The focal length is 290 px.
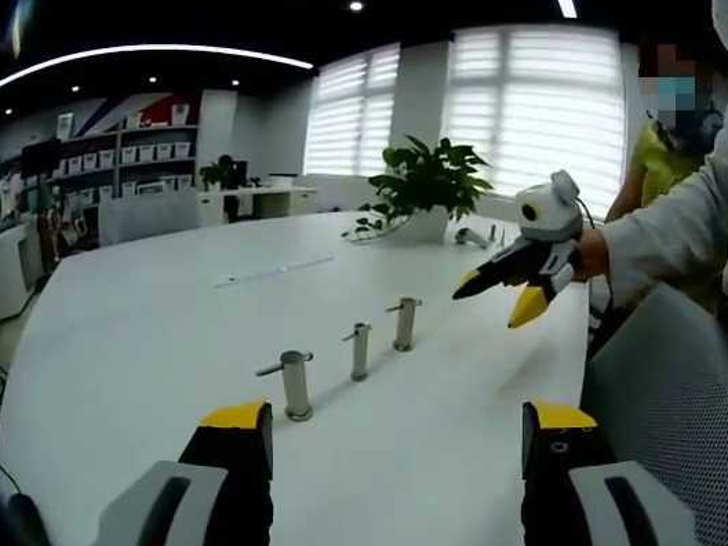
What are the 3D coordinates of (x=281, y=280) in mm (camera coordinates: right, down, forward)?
(-158, 14, 542)

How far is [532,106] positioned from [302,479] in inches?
107.49

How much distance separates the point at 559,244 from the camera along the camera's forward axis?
279 millimetres

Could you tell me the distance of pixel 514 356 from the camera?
335mm

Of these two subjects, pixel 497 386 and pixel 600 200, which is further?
pixel 600 200

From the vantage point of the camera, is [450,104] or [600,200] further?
[450,104]

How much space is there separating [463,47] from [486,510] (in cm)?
328.6

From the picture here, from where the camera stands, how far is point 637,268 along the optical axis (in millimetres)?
247

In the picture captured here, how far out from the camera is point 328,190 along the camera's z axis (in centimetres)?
388.0

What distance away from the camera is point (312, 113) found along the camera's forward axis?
13.082 feet

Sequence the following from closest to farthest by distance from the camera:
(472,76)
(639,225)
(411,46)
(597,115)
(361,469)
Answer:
(361,469)
(639,225)
(597,115)
(472,76)
(411,46)

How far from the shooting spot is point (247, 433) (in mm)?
79

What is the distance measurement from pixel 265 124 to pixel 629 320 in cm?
595.9

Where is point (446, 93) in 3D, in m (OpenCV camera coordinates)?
(0.764, -1.787, 2.391)

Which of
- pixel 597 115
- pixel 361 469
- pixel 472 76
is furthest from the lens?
pixel 472 76

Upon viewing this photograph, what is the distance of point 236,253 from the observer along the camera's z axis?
0.700m

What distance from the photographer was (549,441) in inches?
2.68

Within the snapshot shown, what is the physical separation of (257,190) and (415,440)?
3.329 meters

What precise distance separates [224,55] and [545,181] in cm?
501.5

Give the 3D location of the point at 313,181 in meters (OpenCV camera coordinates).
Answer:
(-0.754, -1.341, 4.085)

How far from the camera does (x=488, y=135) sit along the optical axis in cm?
221.5

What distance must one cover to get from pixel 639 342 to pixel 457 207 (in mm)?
825

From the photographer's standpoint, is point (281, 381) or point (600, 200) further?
point (600, 200)
